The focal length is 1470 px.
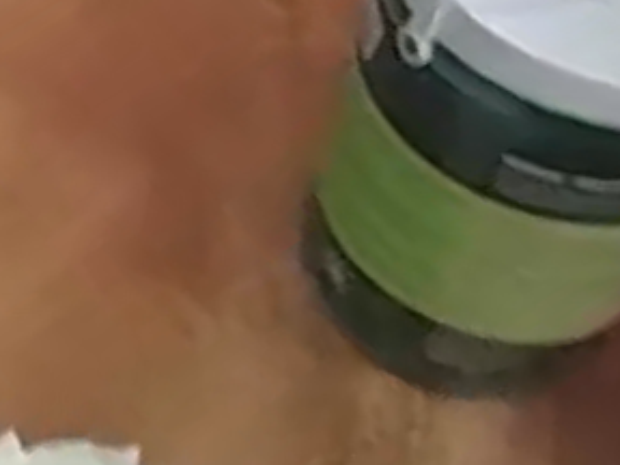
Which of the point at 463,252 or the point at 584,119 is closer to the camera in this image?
the point at 584,119

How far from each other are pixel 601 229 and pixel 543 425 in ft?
0.480

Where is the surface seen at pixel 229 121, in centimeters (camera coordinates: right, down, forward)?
(-4.5, -6.2, 81.8)

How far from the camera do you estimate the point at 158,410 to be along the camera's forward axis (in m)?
0.668

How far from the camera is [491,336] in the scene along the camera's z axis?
67.8 centimetres

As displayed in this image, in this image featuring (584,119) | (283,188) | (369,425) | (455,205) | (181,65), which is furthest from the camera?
(181,65)

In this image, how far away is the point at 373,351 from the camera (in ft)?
2.372

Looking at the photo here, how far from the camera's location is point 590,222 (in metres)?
0.612

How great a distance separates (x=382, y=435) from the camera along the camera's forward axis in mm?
689

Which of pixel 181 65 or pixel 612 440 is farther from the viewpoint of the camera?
pixel 181 65

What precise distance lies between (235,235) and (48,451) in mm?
177

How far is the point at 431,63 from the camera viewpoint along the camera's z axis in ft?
1.894

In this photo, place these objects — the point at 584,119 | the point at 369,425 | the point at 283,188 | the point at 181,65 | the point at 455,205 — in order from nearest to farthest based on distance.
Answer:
the point at 584,119, the point at 455,205, the point at 369,425, the point at 283,188, the point at 181,65

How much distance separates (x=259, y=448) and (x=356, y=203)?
0.118 meters

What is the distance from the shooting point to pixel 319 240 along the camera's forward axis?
717 millimetres

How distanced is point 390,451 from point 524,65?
0.693 feet

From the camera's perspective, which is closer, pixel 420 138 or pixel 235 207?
pixel 420 138

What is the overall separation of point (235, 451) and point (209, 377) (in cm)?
3.5

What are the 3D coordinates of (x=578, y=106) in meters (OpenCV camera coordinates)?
(0.098, -0.047, 0.564)

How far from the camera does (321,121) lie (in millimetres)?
786

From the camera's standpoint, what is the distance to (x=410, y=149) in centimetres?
62.2

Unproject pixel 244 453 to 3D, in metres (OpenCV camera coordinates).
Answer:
(-0.029, 0.098, 0.657)

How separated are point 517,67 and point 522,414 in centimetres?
22.5
